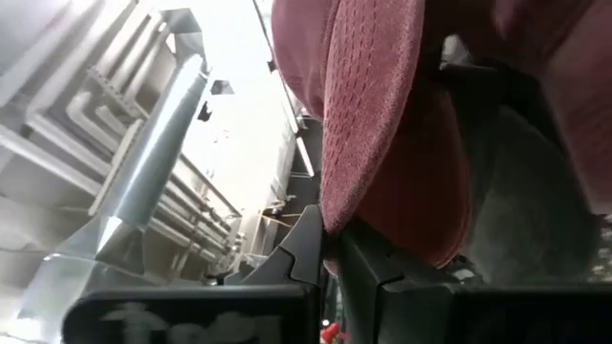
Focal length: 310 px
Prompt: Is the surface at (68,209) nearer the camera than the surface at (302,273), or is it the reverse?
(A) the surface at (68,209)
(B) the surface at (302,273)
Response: B

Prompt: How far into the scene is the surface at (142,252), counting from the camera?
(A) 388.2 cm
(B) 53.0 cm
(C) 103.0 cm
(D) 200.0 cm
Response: D

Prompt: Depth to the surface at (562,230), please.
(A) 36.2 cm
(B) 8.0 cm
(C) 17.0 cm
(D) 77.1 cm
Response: C

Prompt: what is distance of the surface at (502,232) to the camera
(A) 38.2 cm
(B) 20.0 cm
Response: B

